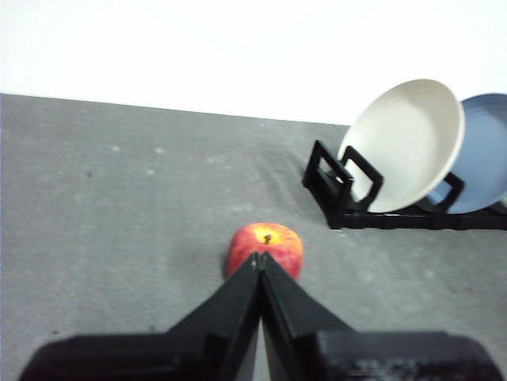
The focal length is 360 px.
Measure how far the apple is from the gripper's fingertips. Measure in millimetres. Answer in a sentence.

The straight-line distance between the gripper tips and the apple is 195 mm.

